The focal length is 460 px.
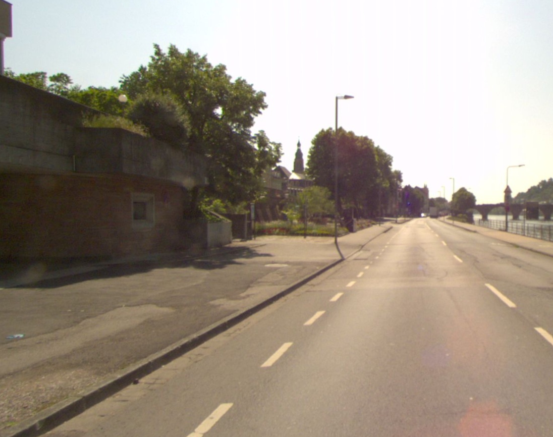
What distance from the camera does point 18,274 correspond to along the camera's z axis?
13.9 metres

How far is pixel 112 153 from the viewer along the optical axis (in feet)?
46.3

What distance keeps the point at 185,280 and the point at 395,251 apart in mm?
12567

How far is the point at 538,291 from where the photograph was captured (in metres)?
9.37

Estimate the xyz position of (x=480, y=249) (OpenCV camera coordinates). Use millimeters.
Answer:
(10700, 1603, 22306)

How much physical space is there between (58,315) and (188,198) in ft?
39.1

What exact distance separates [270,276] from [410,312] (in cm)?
627

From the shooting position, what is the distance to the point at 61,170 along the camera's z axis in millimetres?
14046

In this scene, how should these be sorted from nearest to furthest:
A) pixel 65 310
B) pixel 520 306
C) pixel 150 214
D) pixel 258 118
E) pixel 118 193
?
pixel 520 306
pixel 65 310
pixel 118 193
pixel 150 214
pixel 258 118

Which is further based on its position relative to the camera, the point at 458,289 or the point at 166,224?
the point at 166,224

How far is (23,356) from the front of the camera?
6.62 meters

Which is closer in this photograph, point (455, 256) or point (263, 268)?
point (263, 268)

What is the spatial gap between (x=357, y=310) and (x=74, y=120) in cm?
988

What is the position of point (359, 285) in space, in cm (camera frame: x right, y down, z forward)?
(223, 175, 1184)

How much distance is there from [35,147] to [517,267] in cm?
1412

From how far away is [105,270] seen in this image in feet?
48.2

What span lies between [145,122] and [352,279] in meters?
8.95

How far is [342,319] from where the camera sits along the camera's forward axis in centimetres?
781

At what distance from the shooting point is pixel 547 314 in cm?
687

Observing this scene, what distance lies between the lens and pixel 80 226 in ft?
51.1

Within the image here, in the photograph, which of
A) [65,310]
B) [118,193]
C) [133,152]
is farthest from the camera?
[118,193]

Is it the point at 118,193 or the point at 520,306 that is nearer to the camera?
the point at 520,306

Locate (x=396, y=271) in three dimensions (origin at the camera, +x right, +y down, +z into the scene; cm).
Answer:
(391, 171, 1435)
